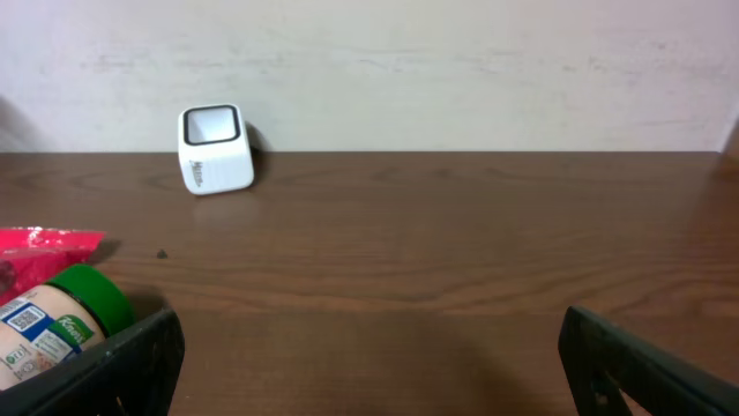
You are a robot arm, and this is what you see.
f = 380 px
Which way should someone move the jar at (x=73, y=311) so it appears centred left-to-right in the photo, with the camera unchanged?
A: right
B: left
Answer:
A
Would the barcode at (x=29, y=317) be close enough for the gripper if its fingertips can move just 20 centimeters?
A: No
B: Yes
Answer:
A
